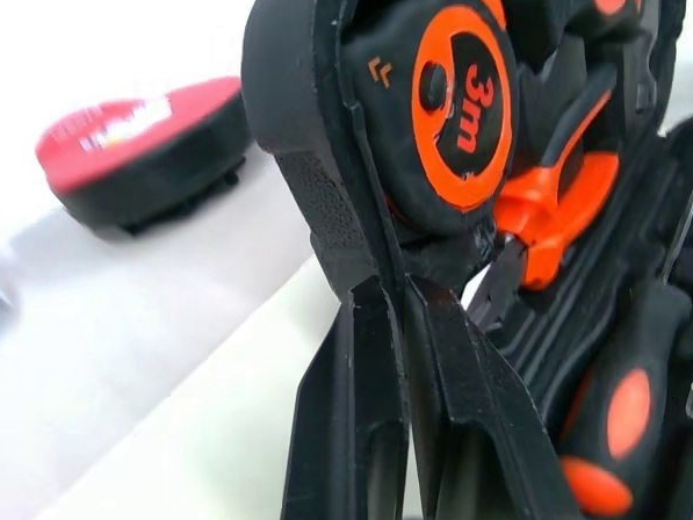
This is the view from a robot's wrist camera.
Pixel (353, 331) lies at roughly 72 mm from the camera.
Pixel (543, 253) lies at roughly 155 mm from the camera.
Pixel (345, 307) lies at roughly 80 mm from the camera.
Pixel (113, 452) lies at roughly 208 mm from the camera.
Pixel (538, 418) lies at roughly 59 mm from the camera.
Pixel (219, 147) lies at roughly 344 mm from the camera.
